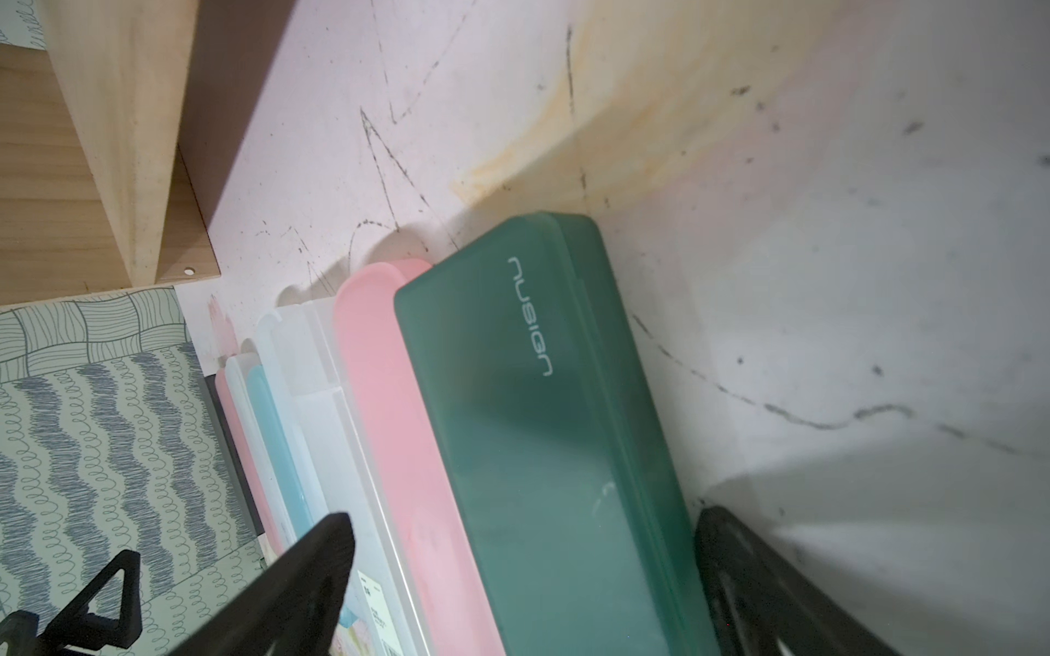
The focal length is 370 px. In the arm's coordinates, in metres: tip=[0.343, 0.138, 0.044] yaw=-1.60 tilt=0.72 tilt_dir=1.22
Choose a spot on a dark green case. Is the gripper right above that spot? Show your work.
Dark green case: pixel (539, 426)
Going straight down, the gripper lands at: (531, 520)
Gap right in the image ≈ 0.002 m
Gap up in the image ≈ 0.026 m
Image right, in the arm's axes = (cos(yaw), sin(yaw)) = (cos(-1.60), sin(-1.60)) = (-0.029, -1.000)
Image up, in the arm's axes = (-sin(yaw), cos(yaw)) = (1.000, -0.029)
Move = gap right · image right + gap up · image up = 0.002 · (-0.029, -1.000) + 0.026 · (1.000, -0.029) = (0.026, -0.003) m
Goal = tip + move = (0.343, 0.138) + (0.026, -0.003) = (0.369, 0.135) m
Length of the move = √(0.026² + (-0.003)²) = 0.026 m
Lined up (within 0.02 m)? 0.026 ≥ 0.02, so no
